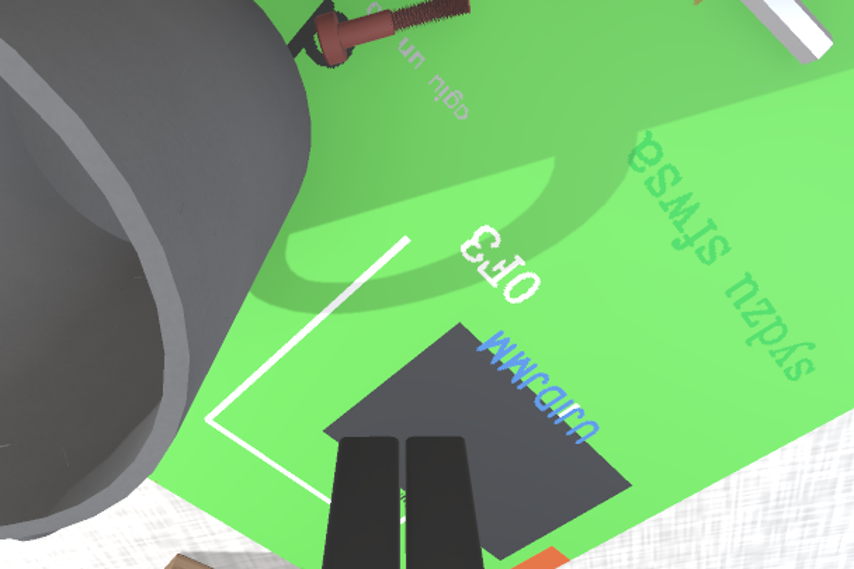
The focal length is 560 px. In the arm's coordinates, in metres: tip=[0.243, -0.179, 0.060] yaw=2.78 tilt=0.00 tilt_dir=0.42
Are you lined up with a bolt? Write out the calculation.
Bolt: at (378, 25)
Going straight down, the gripper lands at: (402, 232)
Offset right in the image: about -0.005 m
Offset up in the image: about 0.057 m
Image right, in the arm's axes = (cos(yaw), sin(yaw)) = (cos(2.78), sin(2.78)) = (-0.935, 0.354)
Image up, in the arm's axes = (-sin(yaw), cos(yaw)) = (-0.354, -0.935)
Move = offset right * image right + offset up * image up = -0.005 * (-0.935, 0.354) + 0.057 * (-0.354, -0.935) = (-0.016, -0.055) m
New position = tip + move = (0.243, -0.179) + (-0.016, -0.055) = (0.227, -0.234) m
Length of the move = sqrt((-0.016)^2 + (-0.055)^2) = 0.057 m
Lined up (within 0.02 m)? 0.057 >= 0.02, so no
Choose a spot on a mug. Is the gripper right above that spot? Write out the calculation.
Mug: at (62, 260)
Going straight down, the gripper lands at: (402, 232)
Offset right in the image: about -0.090 m
Offset up in the image: about 0.003 m
Image right, in the arm's axes = (cos(yaw), sin(yaw)) = (cos(2.78), sin(2.78)) = (-0.935, 0.354)
Image up, in the arm's axes = (-sin(yaw), cos(yaw)) = (-0.354, -0.935)
Move = offset right * image right + offset up * image up = -0.090 * (-0.935, 0.354) + 0.003 * (-0.354, -0.935) = (0.083, -0.035) m
New position = tip + move = (0.243, -0.179) + (0.083, -0.035) = (0.326, -0.214) m
Length of the move = sqrt(0.083^2 + (-0.035)^2) = 0.090 m
Lined up (within 0.02 m)? 0.090 >= 0.02, so no
